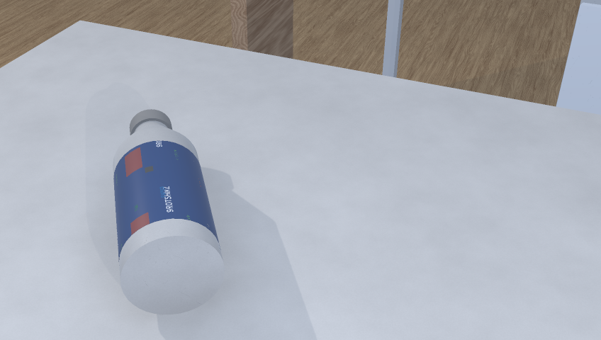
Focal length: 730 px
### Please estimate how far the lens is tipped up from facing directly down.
About 56 degrees

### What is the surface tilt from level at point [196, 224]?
About 34 degrees

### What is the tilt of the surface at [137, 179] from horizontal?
About 27 degrees

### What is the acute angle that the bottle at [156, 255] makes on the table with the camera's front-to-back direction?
About 14 degrees

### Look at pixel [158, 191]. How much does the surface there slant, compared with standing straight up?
About 86 degrees

